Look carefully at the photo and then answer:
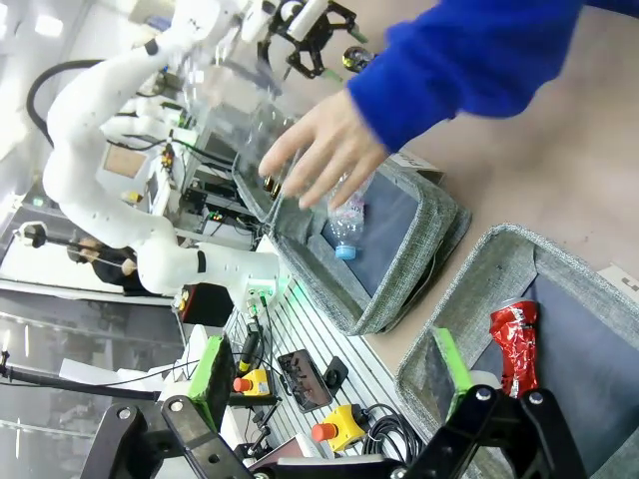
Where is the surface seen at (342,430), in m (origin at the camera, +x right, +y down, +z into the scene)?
(0.045, 0.361, 0.650)

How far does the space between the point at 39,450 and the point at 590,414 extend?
3.366m

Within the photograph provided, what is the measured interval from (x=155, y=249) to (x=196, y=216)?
5.579 feet

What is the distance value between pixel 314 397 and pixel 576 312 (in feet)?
1.748

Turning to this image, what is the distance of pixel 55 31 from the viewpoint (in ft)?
10.107

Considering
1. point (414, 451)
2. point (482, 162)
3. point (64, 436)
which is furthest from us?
point (64, 436)

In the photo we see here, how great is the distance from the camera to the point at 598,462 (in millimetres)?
235

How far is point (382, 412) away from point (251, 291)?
51.9 centimetres

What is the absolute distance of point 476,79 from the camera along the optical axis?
26.2 cm

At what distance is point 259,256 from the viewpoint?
104.3 cm

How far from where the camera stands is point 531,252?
347 millimetres

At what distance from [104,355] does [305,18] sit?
4.193 m

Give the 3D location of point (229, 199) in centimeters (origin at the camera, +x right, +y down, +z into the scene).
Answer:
(-63.4, -33.3, 245.9)

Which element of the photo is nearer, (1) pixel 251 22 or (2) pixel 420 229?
(2) pixel 420 229

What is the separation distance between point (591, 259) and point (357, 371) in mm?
536

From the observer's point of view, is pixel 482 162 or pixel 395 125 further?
pixel 482 162

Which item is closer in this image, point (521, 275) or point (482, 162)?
point (521, 275)

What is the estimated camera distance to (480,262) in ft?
1.139

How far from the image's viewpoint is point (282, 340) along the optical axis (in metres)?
0.972

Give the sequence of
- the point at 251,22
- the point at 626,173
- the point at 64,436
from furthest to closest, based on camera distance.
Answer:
the point at 64,436
the point at 251,22
the point at 626,173

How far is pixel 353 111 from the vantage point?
31.5 cm

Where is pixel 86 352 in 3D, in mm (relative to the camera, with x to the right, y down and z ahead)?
(-2613, 1185, 3348)

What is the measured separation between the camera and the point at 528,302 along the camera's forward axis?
1.044ft
